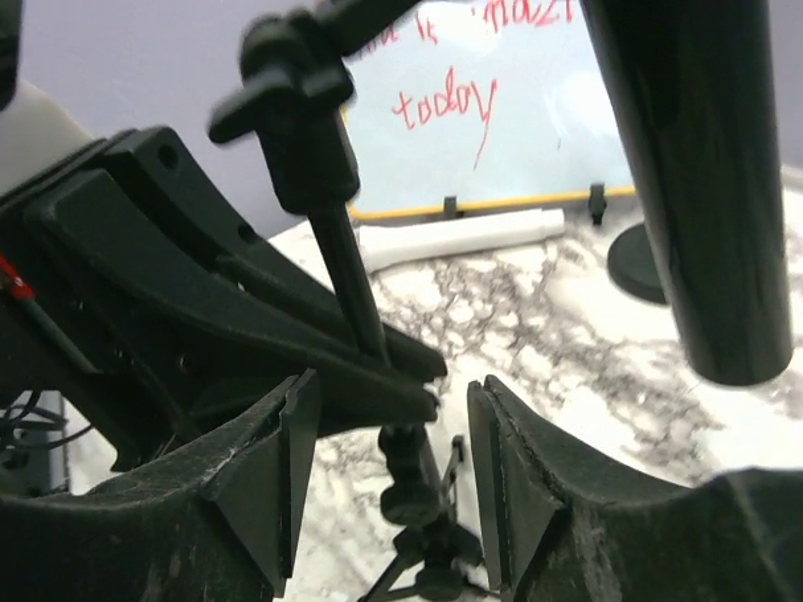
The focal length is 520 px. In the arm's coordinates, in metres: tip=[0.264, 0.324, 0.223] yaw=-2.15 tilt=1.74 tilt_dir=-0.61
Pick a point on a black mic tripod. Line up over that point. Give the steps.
Black mic tripod: pixel (296, 80)
Where the gripper would land: (431, 493)
Error right in the picture ≈ -0.001 m
Error up in the picture ≈ 0.009 m
Picture right, in the arm's axes = (cos(yaw), sin(yaw)) = (cos(-2.15), sin(-2.15)) = (-0.547, -0.837)
Picture up, in the arm's axes = (-sin(yaw), cos(yaw)) = (0.837, -0.547)
Move = error right * picture right + error up * picture up = -0.001 * (-0.547, -0.837) + 0.009 * (0.837, -0.547) = (0.008, -0.004) m
Goal = tip + move = (0.264, 0.324) + (0.008, -0.004) = (0.272, 0.320) m
Distance to move = sqrt(0.008^2 + (-0.004)^2) = 0.009 m
Lined up to begin with (within 0.02 m)? 0.009 < 0.02, so yes
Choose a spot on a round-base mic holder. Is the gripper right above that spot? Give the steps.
Round-base mic holder: pixel (631, 267)
Where the gripper would land: (431, 493)
Error right in the picture ≈ 0.161 m
Error up in the picture ≈ 0.275 m
Picture right, in the arm's axes = (cos(yaw), sin(yaw)) = (cos(-2.15), sin(-2.15)) = (-0.547, -0.837)
Picture up, in the arm's axes = (-sin(yaw), cos(yaw)) = (0.837, -0.547)
Move = error right * picture right + error up * picture up = 0.161 * (-0.547, -0.837) + 0.275 * (0.837, -0.547) = (0.142, -0.285) m
Goal = tip + move = (0.264, 0.324) + (0.142, -0.285) = (0.406, 0.039) m
Distance to move = sqrt(0.142^2 + (-0.285)^2) = 0.318 m
Lined up (within 0.02 m)? 0.318 >= 0.02, so no
